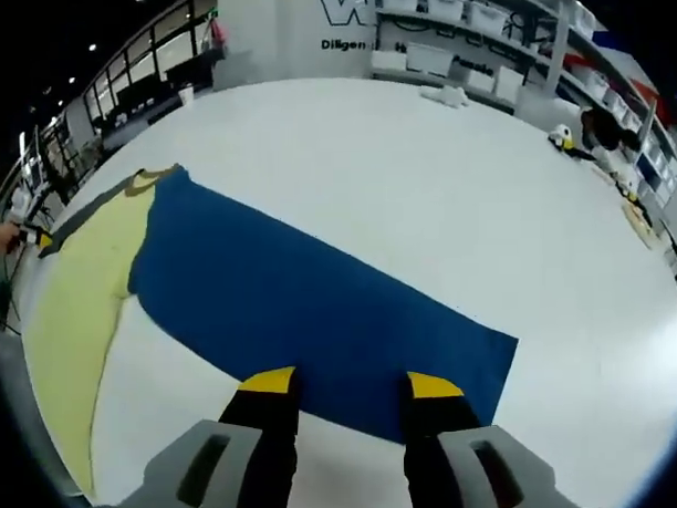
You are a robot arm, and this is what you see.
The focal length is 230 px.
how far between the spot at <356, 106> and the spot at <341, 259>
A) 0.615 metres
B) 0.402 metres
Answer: B
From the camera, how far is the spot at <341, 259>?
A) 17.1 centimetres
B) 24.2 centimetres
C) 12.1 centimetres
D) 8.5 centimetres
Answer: A
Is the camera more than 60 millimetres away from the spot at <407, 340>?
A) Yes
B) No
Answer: A
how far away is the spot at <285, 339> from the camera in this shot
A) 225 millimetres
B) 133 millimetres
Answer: B
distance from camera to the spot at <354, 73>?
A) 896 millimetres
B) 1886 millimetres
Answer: B
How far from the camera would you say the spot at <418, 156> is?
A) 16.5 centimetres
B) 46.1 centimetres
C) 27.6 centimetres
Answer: C
